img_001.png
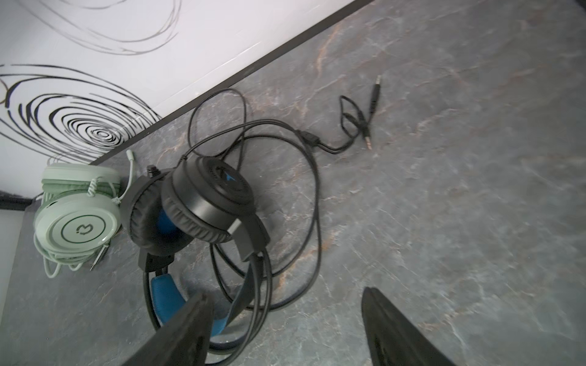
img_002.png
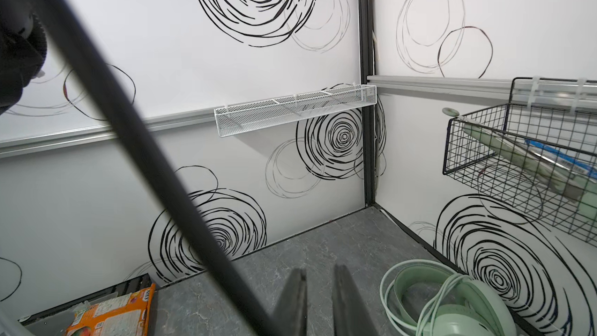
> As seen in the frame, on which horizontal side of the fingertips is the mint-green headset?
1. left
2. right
2. right
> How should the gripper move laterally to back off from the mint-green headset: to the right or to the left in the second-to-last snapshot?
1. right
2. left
1. right
